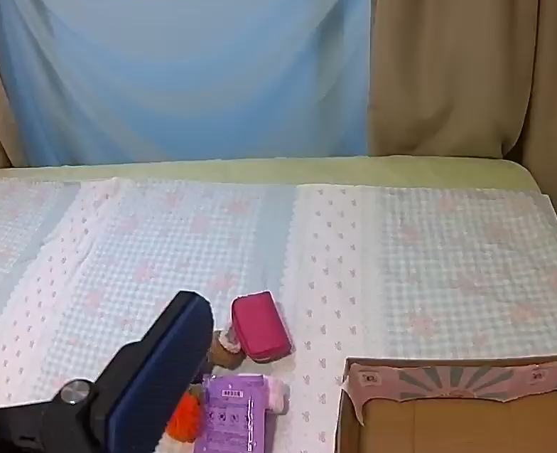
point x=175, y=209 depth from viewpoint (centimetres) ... 97.4
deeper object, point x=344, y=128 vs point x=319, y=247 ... point x=344, y=128
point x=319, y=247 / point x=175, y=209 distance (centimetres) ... 34.9
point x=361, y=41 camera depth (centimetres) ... 96.6
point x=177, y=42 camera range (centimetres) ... 108.1
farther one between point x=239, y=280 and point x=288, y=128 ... point x=288, y=128
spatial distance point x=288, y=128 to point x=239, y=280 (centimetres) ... 52.3
